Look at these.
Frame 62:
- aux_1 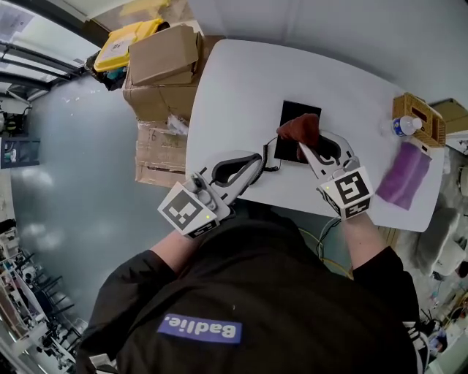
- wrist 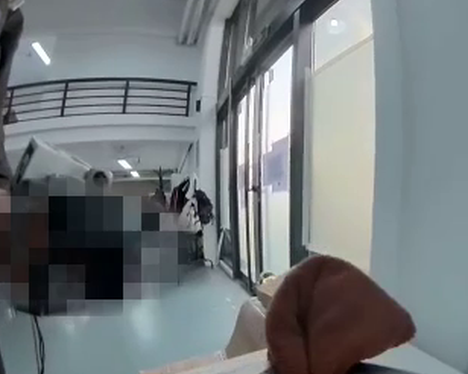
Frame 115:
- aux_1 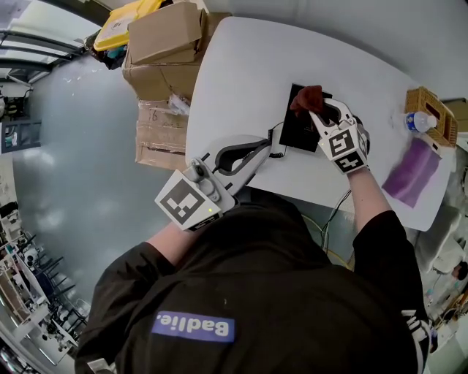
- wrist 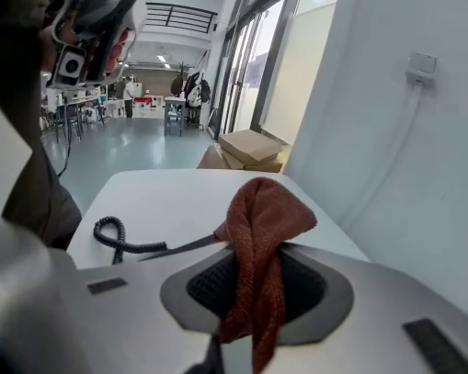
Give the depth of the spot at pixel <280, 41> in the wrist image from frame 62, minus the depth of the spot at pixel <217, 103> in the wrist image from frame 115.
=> -61 cm
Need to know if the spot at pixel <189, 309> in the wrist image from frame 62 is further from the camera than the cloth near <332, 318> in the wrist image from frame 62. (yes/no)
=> yes
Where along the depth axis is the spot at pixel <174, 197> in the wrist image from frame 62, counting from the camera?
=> 357 cm
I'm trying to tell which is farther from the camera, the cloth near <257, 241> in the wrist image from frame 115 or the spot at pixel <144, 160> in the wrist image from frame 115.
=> the spot at pixel <144, 160> in the wrist image from frame 115
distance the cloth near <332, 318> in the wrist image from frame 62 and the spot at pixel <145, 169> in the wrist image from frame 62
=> 509 cm
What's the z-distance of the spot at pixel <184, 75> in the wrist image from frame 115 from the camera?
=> 300 cm
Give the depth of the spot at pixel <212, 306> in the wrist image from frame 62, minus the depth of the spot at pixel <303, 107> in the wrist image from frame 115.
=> 132 cm
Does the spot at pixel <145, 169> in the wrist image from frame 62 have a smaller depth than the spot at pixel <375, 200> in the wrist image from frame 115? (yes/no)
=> no
